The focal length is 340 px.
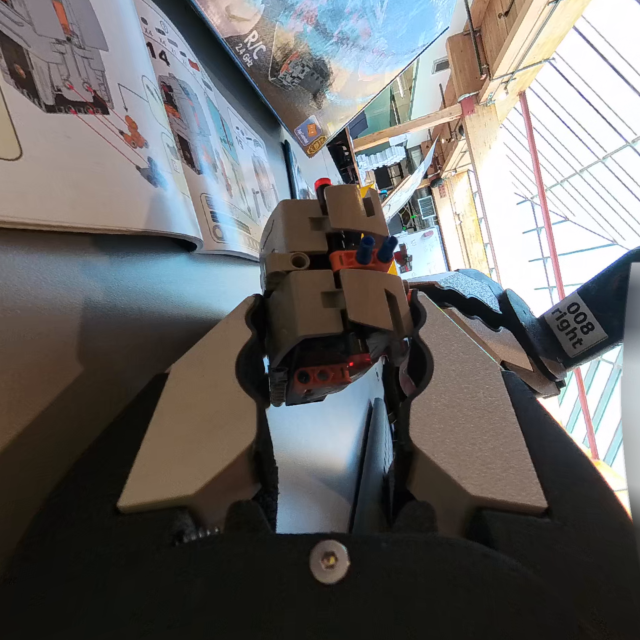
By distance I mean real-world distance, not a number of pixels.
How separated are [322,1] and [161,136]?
19.3 cm

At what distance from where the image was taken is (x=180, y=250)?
0.15m

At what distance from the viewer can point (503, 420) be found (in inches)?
2.92

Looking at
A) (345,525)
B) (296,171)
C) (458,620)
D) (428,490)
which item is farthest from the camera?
(296,171)

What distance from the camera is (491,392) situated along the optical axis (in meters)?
0.08

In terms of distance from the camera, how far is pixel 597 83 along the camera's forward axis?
180.13 inches

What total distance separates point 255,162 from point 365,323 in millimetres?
237

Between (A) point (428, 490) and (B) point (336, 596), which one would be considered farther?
(A) point (428, 490)

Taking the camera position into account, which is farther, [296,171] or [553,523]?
[296,171]

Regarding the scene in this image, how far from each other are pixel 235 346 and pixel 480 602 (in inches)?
3.18

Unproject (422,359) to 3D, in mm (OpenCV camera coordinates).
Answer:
(30, 12, 97)

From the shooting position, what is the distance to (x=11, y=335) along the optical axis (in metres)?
0.08

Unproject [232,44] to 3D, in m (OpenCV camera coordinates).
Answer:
(-0.055, -0.175, 0.223)

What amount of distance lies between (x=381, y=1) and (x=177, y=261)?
0.29 meters

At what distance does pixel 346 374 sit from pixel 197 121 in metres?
0.16

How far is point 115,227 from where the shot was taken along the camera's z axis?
10.6 centimetres

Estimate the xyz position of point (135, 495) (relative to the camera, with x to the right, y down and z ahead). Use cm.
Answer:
(-3.4, 3.3, 6.5)

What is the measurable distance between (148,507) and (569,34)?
7018 millimetres

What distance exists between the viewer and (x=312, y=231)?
12.5 centimetres

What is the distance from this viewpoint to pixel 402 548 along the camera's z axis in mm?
50

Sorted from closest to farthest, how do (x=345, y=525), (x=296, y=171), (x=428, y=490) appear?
(x=428, y=490), (x=345, y=525), (x=296, y=171)

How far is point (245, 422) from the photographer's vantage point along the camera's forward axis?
0.08m
